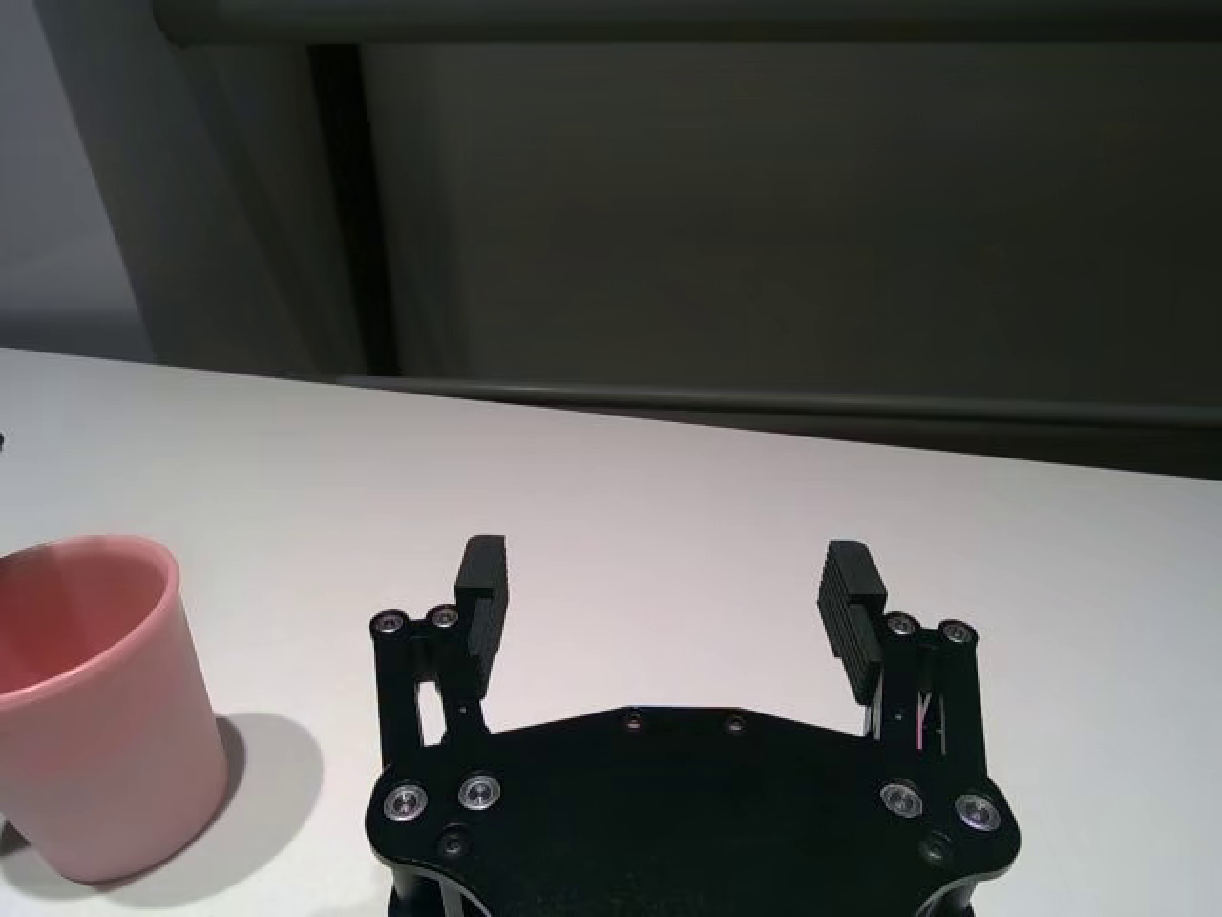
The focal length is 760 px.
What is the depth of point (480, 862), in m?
0.096
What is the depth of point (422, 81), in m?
0.833
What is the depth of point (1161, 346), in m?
0.894
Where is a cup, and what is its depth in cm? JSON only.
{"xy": [86, 705], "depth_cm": 18.7}
